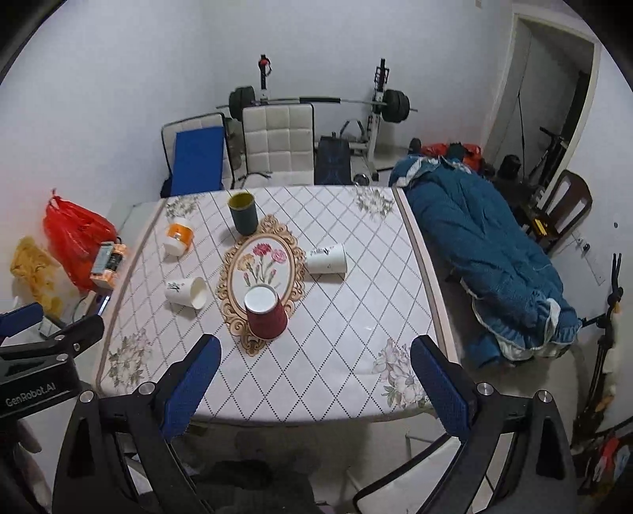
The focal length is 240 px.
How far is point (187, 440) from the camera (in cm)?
86.7
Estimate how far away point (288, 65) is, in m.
1.61
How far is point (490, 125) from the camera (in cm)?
193.9
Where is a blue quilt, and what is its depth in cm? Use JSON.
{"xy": [513, 282], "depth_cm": 89.6}
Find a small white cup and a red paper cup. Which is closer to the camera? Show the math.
Small white cup: at (183, 291), depth ≈ 48.8 cm
Red paper cup: at (267, 316), depth ≈ 43.2 cm
Compare the depths: 43.2 < 48.8
Closer to the camera: red paper cup
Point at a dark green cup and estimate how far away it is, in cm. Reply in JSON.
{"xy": [242, 207], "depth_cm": 58.3}
